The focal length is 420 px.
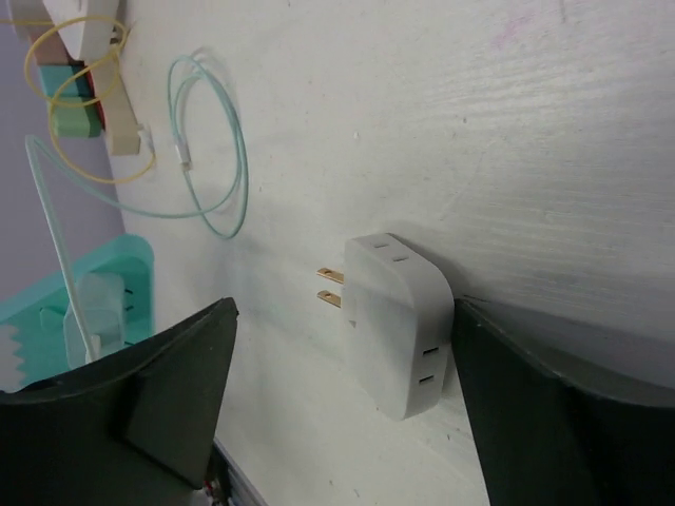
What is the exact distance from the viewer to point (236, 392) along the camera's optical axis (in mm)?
393

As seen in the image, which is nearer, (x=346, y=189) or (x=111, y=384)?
(x=111, y=384)

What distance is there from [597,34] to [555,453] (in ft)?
0.309

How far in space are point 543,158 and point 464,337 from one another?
5.8cm

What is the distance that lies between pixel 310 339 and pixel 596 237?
17.5 cm

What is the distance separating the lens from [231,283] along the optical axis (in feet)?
1.102

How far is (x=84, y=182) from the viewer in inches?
26.67

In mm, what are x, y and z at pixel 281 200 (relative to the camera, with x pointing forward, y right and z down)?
(239, -37, -34)

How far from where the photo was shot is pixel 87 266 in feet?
0.800

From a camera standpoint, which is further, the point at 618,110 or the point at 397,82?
the point at 397,82

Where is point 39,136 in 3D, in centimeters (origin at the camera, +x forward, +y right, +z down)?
(63.4, -47.5, -19.1)

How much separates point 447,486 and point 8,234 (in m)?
0.732

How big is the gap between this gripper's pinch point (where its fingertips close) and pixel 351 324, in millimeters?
29

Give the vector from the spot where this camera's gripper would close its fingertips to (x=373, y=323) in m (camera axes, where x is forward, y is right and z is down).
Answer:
(0.009, 0.012, 0.006)

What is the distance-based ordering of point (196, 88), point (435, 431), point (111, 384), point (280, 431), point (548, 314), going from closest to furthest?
point (111, 384) < point (548, 314) < point (435, 431) < point (196, 88) < point (280, 431)

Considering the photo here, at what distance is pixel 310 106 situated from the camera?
0.196 m

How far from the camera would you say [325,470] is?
0.275 meters

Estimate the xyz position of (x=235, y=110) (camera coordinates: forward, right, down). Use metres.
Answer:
(0.259, -0.069, -0.094)

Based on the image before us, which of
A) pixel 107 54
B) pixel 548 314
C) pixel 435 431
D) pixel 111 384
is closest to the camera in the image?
pixel 111 384

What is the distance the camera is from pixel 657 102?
0.299ft

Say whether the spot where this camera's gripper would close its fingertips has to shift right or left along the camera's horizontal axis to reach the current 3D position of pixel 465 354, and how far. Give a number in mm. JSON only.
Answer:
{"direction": "right", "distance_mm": 39}

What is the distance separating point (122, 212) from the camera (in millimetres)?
675

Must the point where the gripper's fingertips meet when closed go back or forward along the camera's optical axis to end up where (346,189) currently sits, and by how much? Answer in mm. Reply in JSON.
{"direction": "forward", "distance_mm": 38}

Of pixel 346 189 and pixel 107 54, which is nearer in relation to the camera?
pixel 346 189

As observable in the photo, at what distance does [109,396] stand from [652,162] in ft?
0.403

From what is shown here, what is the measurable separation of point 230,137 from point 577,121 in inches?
8.74

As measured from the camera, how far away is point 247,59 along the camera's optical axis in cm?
23.3
